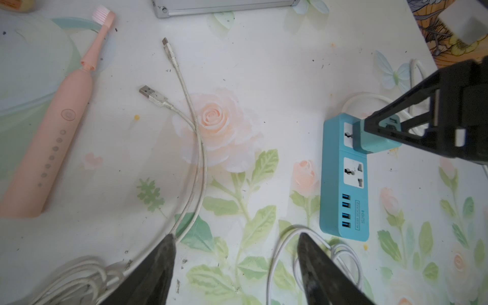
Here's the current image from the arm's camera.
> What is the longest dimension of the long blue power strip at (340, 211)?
~15.9 cm
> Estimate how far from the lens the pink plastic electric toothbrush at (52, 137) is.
~16.0 cm
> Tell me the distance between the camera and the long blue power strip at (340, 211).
~21.5 cm
